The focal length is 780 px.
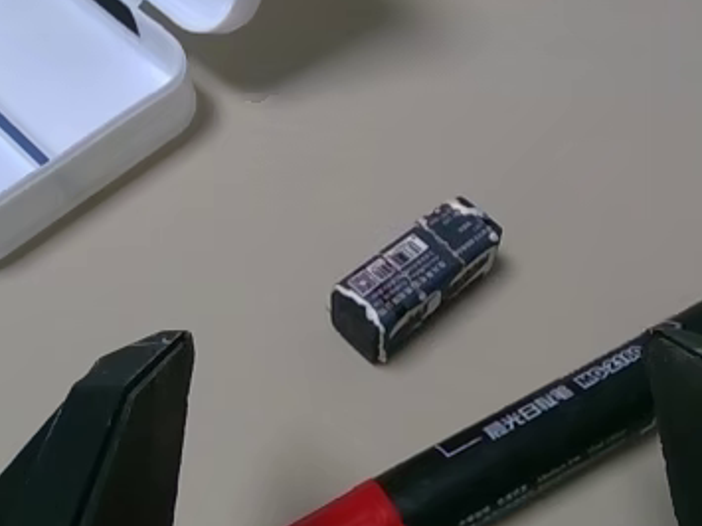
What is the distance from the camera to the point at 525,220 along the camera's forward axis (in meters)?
0.196

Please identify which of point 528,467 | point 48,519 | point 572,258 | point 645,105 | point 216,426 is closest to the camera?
point 48,519

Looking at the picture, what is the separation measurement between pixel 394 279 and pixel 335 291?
0.51 inches

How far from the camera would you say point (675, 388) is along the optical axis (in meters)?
0.108

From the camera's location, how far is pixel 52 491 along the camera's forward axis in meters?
0.078

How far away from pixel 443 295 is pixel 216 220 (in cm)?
6.1

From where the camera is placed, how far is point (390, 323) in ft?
0.540

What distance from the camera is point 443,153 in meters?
0.210

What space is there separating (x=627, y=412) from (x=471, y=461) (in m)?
0.034

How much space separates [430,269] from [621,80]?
9.9cm

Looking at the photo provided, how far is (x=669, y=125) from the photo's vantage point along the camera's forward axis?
8.50 inches

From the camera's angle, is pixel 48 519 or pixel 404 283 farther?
pixel 404 283

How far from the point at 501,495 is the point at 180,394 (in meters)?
0.065

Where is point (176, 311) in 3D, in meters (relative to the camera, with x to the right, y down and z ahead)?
(-0.040, 0.011, 0.181)

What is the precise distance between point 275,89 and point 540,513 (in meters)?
0.135

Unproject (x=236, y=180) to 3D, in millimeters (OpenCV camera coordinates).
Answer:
(-30, -21, 204)

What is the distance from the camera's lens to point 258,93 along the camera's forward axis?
22.3 centimetres

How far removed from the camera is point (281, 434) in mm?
163

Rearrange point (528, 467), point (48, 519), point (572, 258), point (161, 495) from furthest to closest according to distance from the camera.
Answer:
1. point (572, 258)
2. point (528, 467)
3. point (161, 495)
4. point (48, 519)

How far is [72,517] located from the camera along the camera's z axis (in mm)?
75

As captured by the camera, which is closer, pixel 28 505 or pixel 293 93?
pixel 28 505

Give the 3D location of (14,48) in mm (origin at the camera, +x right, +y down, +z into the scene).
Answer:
(-96, -61, 228)

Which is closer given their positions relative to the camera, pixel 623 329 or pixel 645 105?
pixel 623 329
